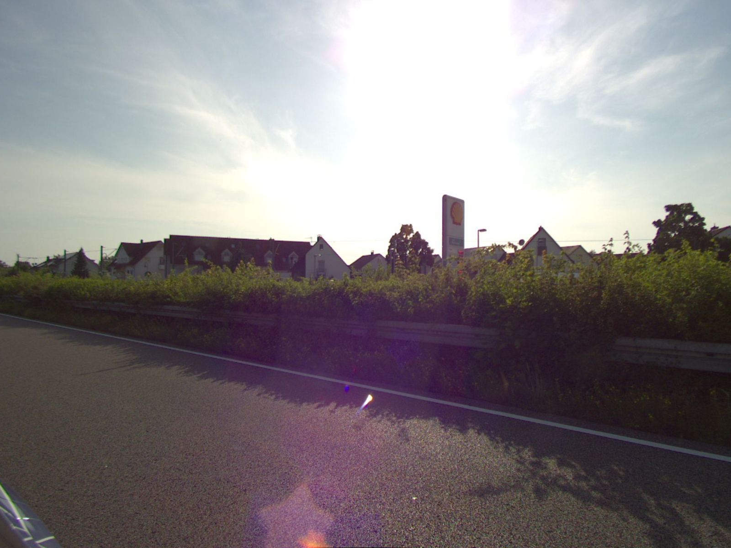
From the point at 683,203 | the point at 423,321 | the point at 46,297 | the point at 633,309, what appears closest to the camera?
the point at 633,309

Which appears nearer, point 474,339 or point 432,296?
point 474,339

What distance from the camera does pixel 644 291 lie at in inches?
199

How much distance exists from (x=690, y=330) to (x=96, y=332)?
1441cm

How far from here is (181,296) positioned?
11.8 meters

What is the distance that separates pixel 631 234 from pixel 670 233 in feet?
168

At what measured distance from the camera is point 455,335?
6.63 metres

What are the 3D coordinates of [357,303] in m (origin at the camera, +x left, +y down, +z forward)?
(0.14, 0.48, 7.55)

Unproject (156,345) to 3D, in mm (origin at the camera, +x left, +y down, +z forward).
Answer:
(4813, 1602, 10560)

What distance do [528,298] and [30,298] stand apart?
75.4 feet

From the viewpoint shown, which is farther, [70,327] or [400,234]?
[400,234]

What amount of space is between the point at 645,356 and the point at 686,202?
53.7 m

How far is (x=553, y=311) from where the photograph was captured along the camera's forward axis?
223 inches

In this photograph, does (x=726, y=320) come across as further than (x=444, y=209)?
No

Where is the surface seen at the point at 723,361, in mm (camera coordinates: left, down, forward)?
(-3618, 864, 4578)

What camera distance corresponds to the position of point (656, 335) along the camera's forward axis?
4975mm

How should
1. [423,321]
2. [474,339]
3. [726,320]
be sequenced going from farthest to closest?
[423,321] → [474,339] → [726,320]

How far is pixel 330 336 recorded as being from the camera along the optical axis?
823 centimetres

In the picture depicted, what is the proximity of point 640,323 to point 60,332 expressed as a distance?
595 inches

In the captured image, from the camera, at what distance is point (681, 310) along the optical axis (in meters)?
5.09

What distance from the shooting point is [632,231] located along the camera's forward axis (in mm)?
5362

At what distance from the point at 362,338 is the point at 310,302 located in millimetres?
1187

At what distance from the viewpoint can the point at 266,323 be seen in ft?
31.4
